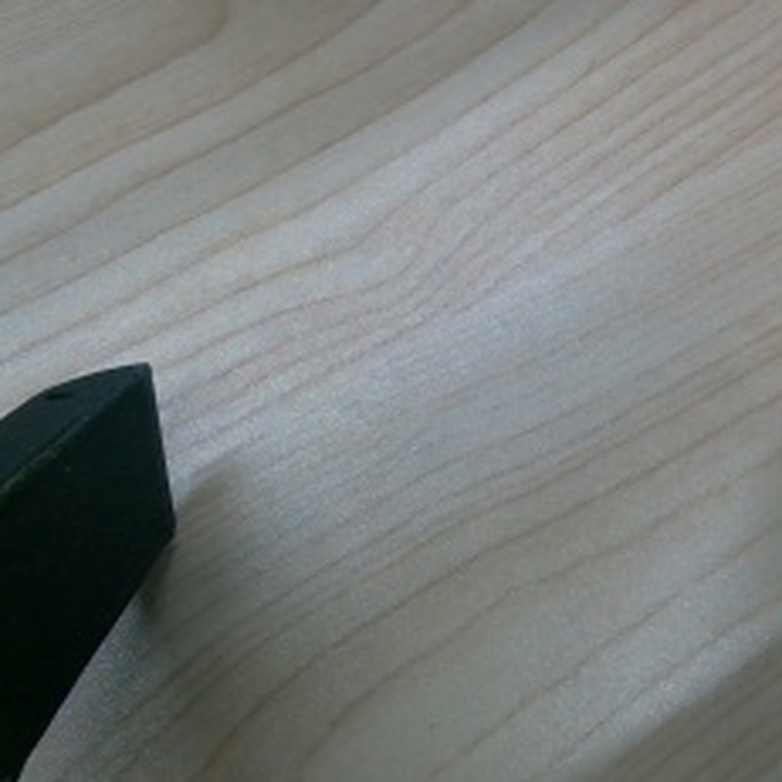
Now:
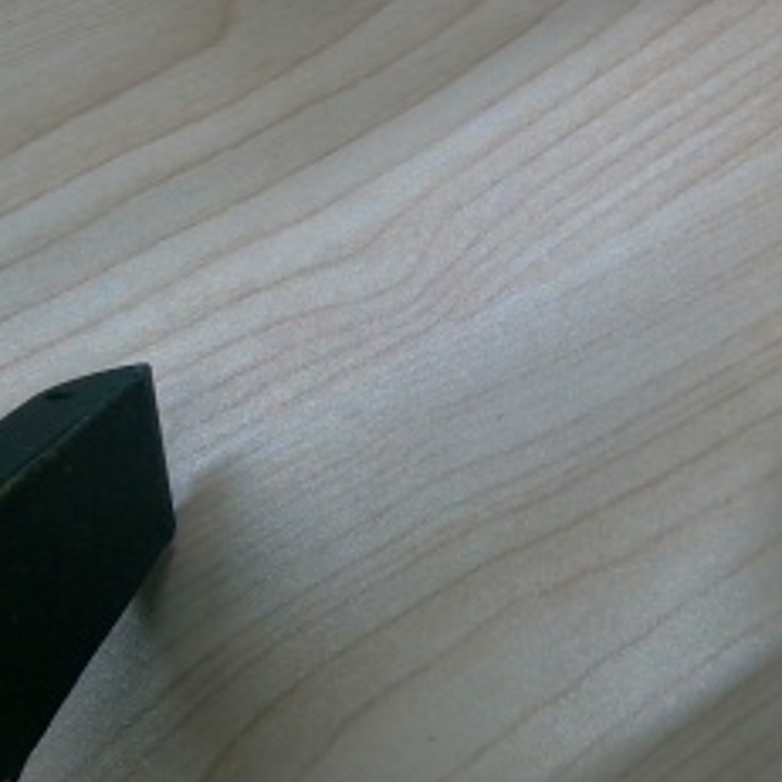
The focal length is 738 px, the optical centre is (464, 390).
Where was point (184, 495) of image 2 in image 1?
[184, 488]
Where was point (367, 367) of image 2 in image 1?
[365, 359]
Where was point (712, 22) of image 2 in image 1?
[706, 16]
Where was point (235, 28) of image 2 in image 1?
[231, 24]
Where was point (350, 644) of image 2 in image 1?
[350, 633]
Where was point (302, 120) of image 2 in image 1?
[299, 114]
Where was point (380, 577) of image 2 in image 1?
[380, 566]
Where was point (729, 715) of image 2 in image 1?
[726, 701]
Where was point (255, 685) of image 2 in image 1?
[256, 674]
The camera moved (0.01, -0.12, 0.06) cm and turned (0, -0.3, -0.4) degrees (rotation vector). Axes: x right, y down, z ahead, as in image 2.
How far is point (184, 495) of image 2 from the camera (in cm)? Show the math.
Match in image 1: (184, 488)
Lens distortion: small
Without the rotation = (184, 488) rotated by (0, 0.3, 0.4) degrees = (188, 486)
Parallax in y = 486 − 495 = -9 px, too small to triangulate
Depth ≈ 9.0 cm
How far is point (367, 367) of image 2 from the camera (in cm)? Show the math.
Match in image 1: (365, 359)
Lens distortion: small
Without the rotation = (365, 359) rotated by (0, 0.3, 0.4) degrees = (369, 358)
Parallax in y = 358 − 367 = -9 px, too small to triangulate
Depth ≈ 9.8 cm
